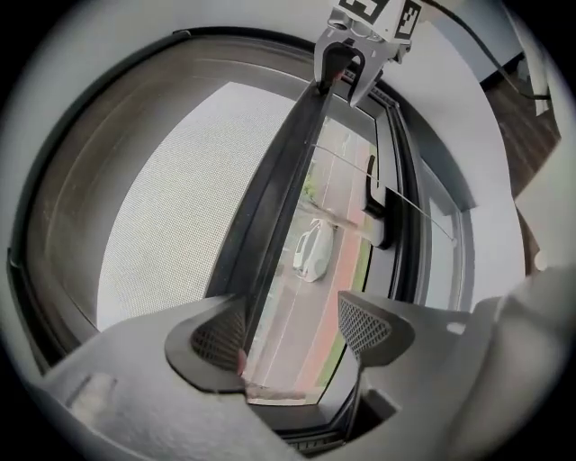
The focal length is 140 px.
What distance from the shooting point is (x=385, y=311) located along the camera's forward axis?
6.8 cm

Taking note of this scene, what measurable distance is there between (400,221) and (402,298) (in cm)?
11.7

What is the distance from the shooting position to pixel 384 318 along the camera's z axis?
2.50 inches

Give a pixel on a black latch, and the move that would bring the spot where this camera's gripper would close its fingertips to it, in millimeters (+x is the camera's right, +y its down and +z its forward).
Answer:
(376,203), offset (130, -90, 86)

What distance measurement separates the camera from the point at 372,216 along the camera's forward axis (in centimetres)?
20.4

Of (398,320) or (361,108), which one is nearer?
(398,320)

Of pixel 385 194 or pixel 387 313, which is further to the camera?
pixel 385 194

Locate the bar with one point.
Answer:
(283,180)

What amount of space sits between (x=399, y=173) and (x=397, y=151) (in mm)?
59

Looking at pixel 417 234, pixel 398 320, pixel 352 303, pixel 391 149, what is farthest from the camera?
pixel 391 149

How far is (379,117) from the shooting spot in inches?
11.50

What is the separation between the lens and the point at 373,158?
8.00 inches

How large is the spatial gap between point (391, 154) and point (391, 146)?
1.02 inches

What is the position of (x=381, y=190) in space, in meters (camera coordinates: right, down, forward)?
(0.163, -0.064, 0.214)

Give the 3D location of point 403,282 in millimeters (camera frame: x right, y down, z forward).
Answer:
(161, 80, 153)

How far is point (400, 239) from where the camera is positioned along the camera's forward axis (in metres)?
0.172

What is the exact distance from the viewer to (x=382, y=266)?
0.183 metres

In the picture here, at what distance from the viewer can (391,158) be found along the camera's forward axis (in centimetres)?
23.1

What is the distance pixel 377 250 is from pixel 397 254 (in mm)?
33
